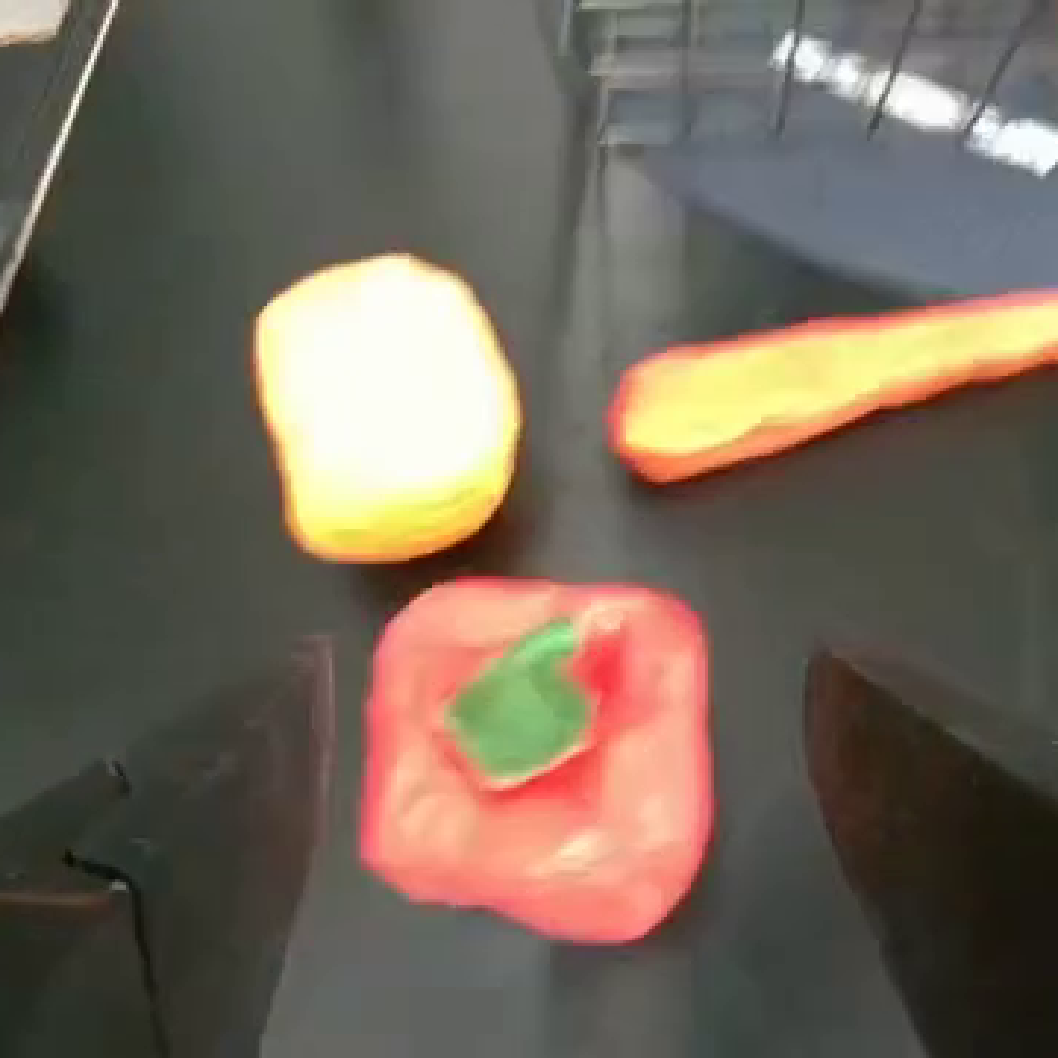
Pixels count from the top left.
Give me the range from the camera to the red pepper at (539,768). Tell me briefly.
The camera sees the red pepper at (539,768) at a depth of 17.4 cm.
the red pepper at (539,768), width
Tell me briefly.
From the image, the width of the red pepper at (539,768) is estimated at 6.5 cm.
